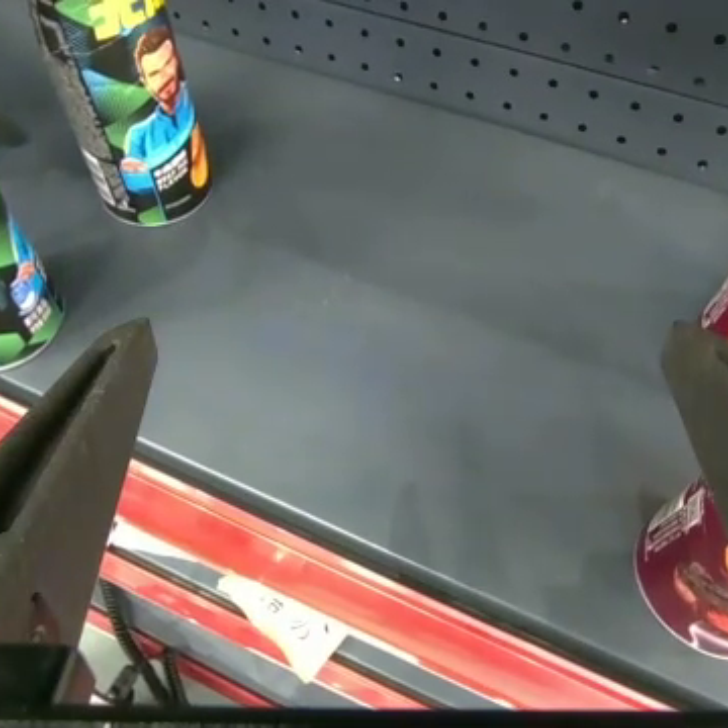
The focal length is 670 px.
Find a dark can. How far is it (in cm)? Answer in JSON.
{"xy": [108, 41], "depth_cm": 28.6}
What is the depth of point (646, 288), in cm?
35.9
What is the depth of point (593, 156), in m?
0.42
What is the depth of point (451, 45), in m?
0.40
